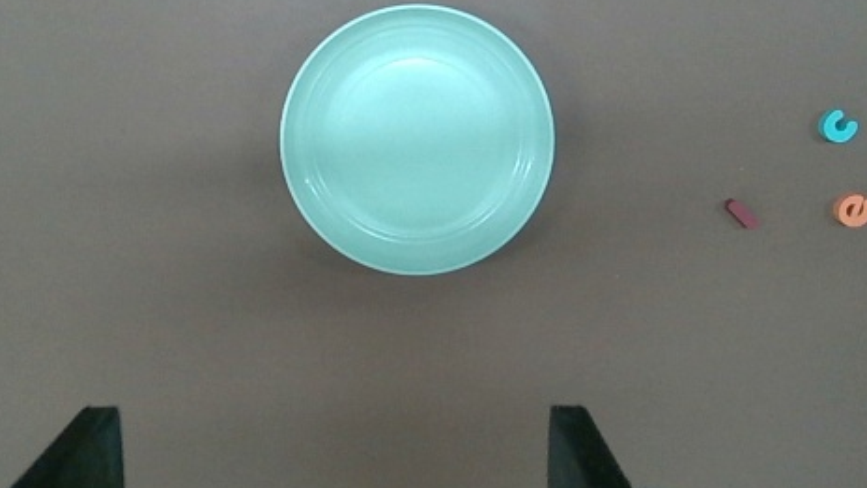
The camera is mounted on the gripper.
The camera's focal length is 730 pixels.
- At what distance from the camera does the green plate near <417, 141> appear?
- 21.3 inches
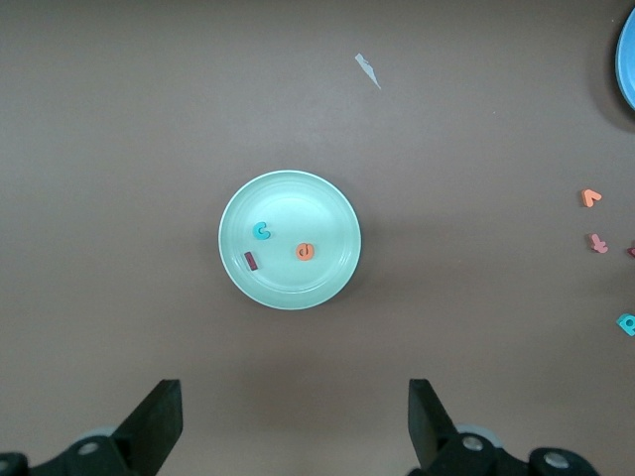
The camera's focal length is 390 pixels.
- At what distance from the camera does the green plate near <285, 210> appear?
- 21.5 inches
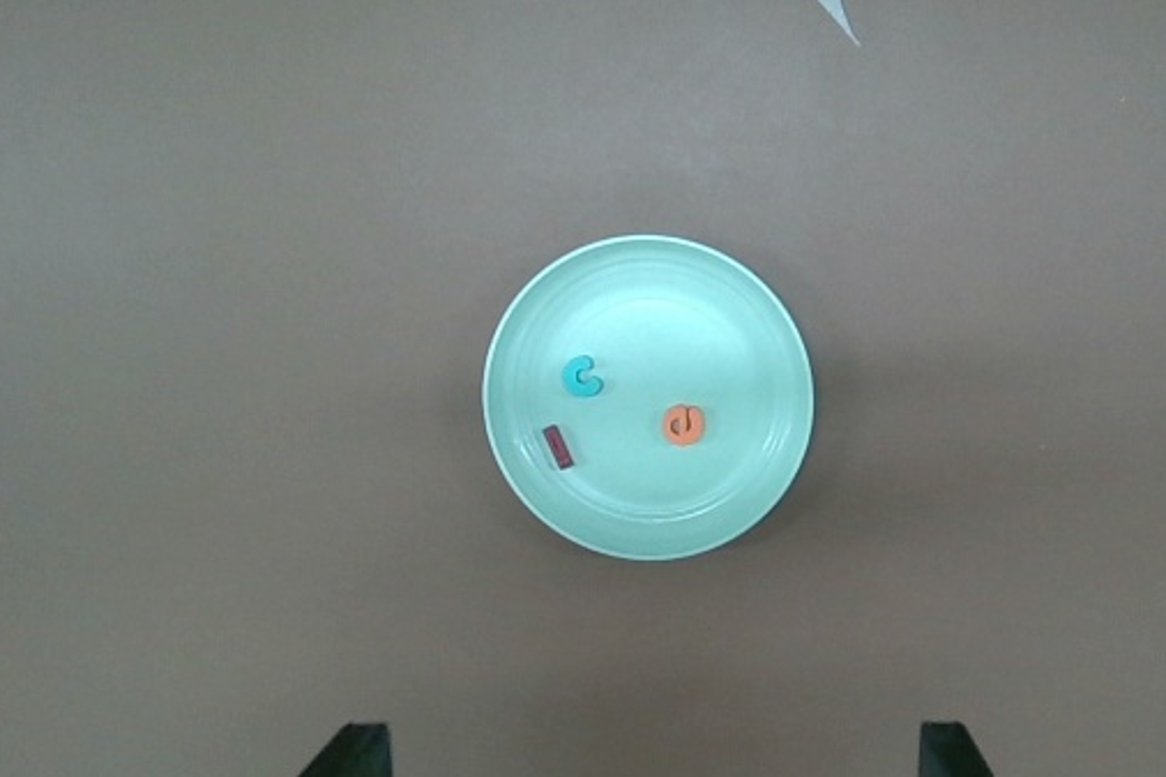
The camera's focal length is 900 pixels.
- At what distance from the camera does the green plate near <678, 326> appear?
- 21.4 inches
